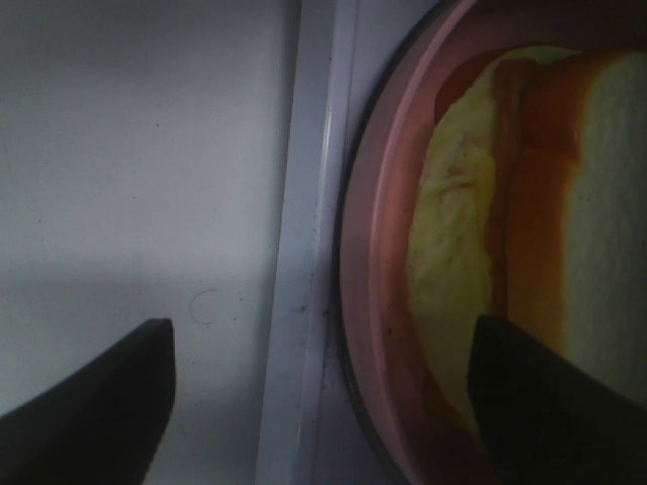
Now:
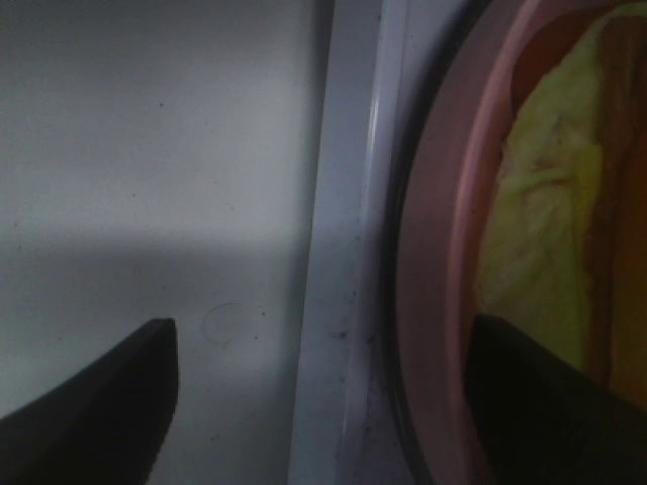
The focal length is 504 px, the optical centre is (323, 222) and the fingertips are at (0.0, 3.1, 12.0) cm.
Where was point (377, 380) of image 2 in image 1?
[331, 347]
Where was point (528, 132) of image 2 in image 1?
[441, 147]
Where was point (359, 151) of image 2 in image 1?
[316, 161]
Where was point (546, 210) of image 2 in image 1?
[457, 207]
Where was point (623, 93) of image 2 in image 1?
[509, 118]
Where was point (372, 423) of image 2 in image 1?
[327, 383]
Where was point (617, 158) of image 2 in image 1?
[506, 166]
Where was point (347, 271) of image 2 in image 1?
[307, 257]
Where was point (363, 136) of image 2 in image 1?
[319, 150]
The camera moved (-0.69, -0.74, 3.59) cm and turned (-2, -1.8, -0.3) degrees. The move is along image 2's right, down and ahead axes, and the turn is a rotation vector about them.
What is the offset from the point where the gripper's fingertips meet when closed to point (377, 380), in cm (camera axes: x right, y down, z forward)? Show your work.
In image 1: (331, 347)
Lens distortion: small
With the camera's turn undone = (331, 347) rotated by (2, 1.8, 0.3) degrees = (346, 329)
Parallax in y = 329 − 380 = -51 px
Pixels from centre = 329 − 222 = 107 px
Depth = (focal length × move down − pixels from centre × move ahead) / parallax = (504 × (-0.74) − 107 × 3.59) / (-51) = (-372.96 − 384.13) / (-51) = -757.09 / (-51) = 14.8 cm
Right of the camera = (x − centre x) × depth / focal length = (377 − 323) × 14.8 / 504 = 1.6 cm
Down from the camera = (y − centre y) × depth / focal length = (380 − 222) × 14.8 / 504 = 4.6 cm
Offset = (right, down, depth) − fingertips = (1.6, 4.6, 14.8) − (0.0, 3.1, 12.0) = (1.6, 1.5, 2.8) cm
Between the fingers? no
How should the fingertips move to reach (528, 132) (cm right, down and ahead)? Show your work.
In image 1: (441, 147)
Lens distortion: small
With the camera's turn undone = (441, 147) rotated by (2, 1.8, 0.3) degrees = (459, 129)
Parallax in x = 459 − 528 = -69 px
Pixels from centre = 459 − 323 = 136 px
Depth = (focal length × move right − pixels from centre × move ahead) / parallax = (504 × (-0.69) − 136 × 3.59) / (-69) = (-347.76 − 488.24) / (-69) = -836 / (-69) = 12.1 cm
Right of the camera = (x − centre x) × depth / focal length = (528 − 323) × 12.1 / 504 = 4.9 cm
Down from the camera = (y − centre y) × depth / focal length = (132 − 222) × 12.1 / 504 = -2.2 cm
Offset = (right, down, depth) − fingertips = (4.9, -2.2, 12.1) − (0.0, 3.1, 12.0) = (4.9, -5.3, 0.1) cm
Between the fingers? no
